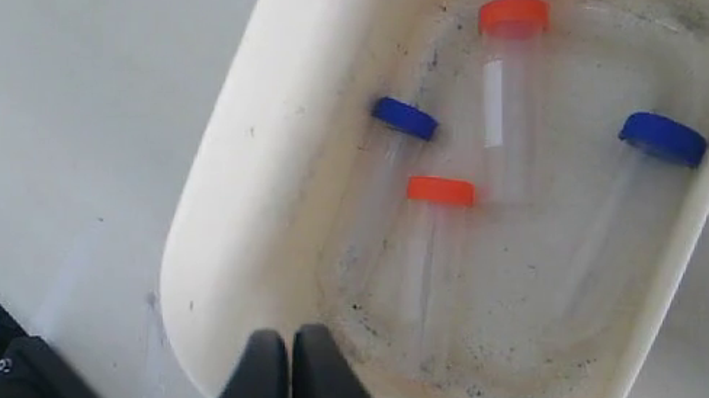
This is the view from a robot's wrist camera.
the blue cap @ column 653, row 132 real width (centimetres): 1.9
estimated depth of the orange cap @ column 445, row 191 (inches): 15.2
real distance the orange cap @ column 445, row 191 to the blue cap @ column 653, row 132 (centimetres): 10.2
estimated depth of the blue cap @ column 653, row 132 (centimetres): 33.4
